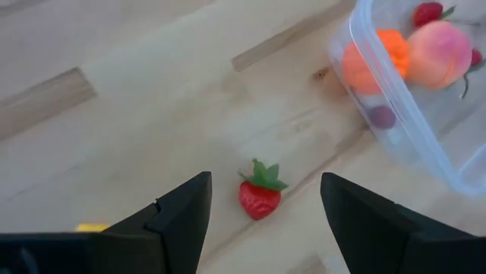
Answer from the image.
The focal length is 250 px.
how far till the fingertips are even with the strawberry seen at (260, 196) 54 mm
Does the hand's line of travel pass the strawberry seen at (260, 196) at a distance of 20 mm or less? Nope
